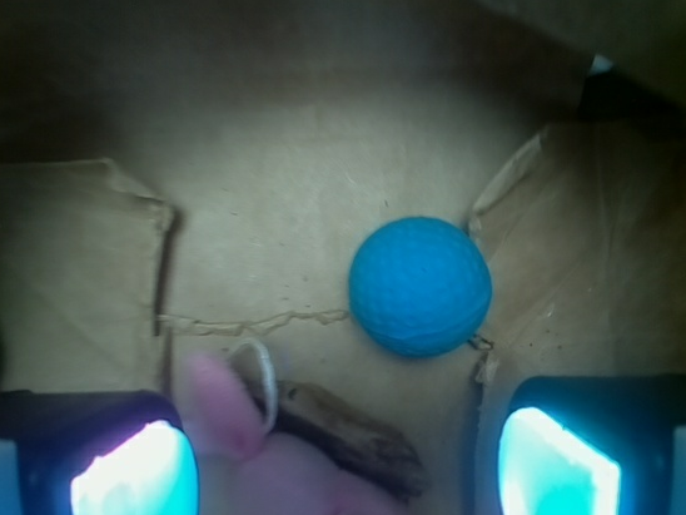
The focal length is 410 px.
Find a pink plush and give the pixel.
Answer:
(313, 500)

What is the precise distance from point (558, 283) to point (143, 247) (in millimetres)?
139

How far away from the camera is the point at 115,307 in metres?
0.130

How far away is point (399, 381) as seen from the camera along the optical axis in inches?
5.47

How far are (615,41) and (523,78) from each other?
5.4 centimetres

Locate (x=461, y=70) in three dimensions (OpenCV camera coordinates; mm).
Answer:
(39, -61, 136)

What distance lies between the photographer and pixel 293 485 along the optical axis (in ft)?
0.339

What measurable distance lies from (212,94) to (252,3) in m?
0.031

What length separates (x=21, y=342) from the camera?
0.128 metres

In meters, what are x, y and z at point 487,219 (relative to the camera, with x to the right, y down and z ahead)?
(0.046, -0.012, 0.132)

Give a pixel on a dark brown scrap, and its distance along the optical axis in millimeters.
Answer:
(349, 425), 120 millimeters

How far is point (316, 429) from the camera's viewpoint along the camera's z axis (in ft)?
0.377

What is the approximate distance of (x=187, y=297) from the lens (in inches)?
5.29

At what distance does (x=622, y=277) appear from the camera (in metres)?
0.139

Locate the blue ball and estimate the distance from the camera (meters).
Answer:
[421, 285], 0.110 meters

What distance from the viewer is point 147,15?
110mm

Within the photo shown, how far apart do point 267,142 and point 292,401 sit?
0.272 feet

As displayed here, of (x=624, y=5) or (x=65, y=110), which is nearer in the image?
(x=624, y=5)

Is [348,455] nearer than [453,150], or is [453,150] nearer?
[348,455]

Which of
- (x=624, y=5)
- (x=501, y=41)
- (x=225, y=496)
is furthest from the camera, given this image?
(x=501, y=41)
